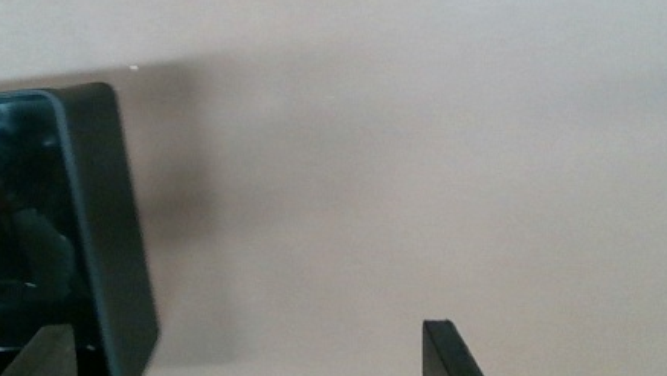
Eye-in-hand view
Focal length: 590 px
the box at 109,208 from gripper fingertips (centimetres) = 27
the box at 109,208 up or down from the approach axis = down
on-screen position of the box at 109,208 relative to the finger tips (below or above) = above
